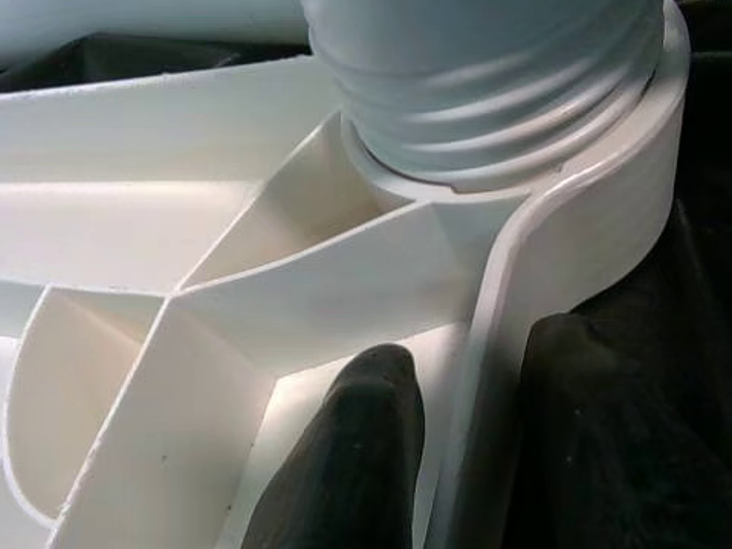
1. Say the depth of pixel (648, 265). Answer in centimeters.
Around 10.8 cm.
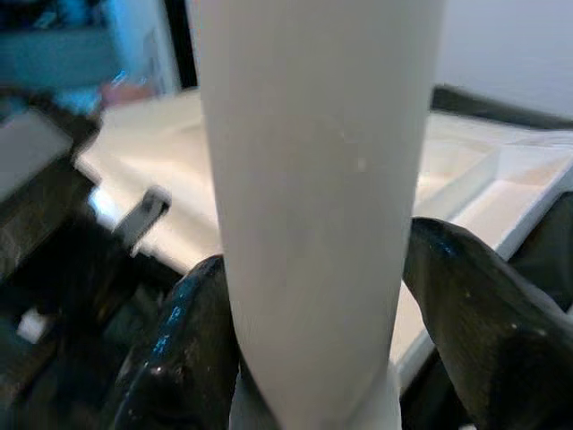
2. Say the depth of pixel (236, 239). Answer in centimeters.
Around 6.0 cm.
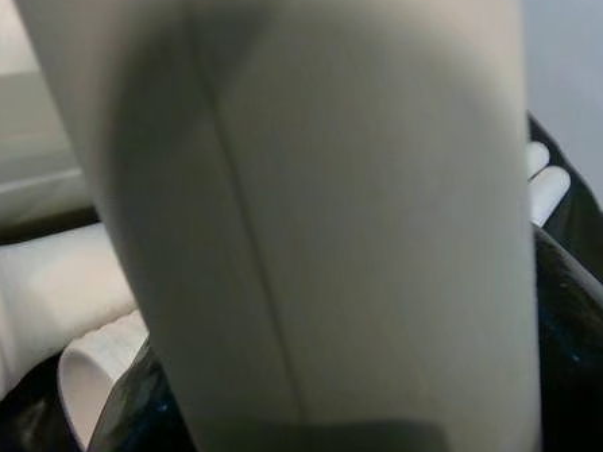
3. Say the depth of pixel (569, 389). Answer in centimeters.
Around 6.1 cm.
